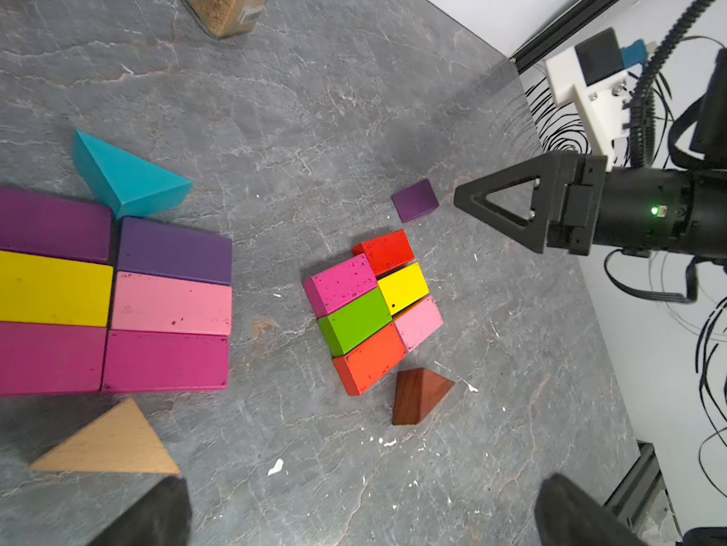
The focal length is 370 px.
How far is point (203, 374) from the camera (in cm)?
20.7
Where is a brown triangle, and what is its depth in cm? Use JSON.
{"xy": [422, 385], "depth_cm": 29.2}
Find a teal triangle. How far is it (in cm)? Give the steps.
Pixel: (133, 186)
Edge pixels: (111, 208), (135, 156)
Size in the image = √((135 - 111)² + (208 - 156)²) = 57 px
Actual size ≈ 2.9 cm
Distance = focal length · actual size / size in the image = 370 · 2.9 / 57 = 18.8 cm
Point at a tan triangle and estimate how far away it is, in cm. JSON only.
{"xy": [118, 444], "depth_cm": 16.3}
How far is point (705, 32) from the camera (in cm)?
58.5
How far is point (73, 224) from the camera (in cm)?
18.7
